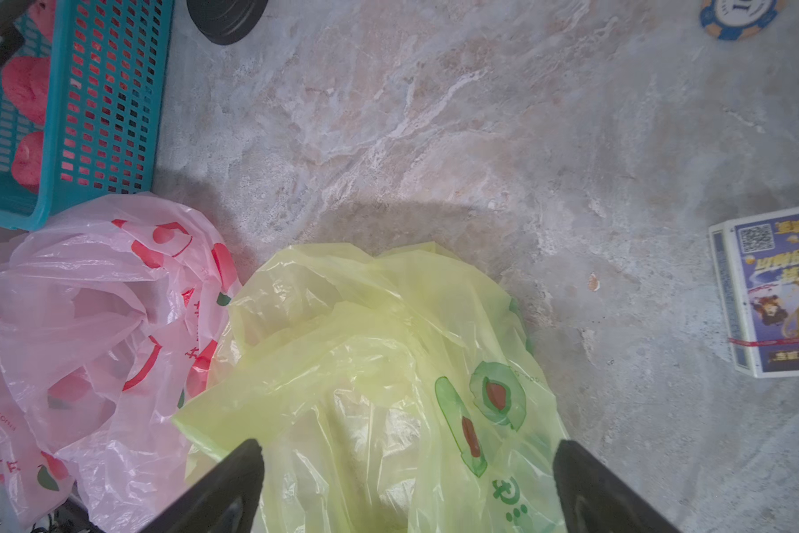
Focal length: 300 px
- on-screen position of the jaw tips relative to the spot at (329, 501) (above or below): Above.
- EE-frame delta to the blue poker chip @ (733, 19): 210mm right; 143mm up; 185mm forward.
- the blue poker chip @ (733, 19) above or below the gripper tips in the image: Above.
